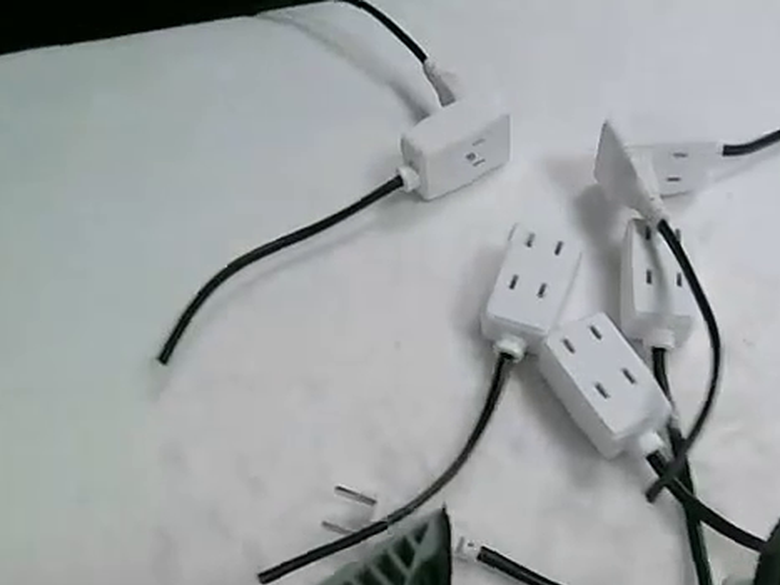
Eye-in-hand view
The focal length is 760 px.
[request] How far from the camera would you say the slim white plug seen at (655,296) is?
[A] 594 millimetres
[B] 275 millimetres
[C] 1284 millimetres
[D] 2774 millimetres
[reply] [B]
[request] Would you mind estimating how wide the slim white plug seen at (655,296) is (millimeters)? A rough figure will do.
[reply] 24 millimetres
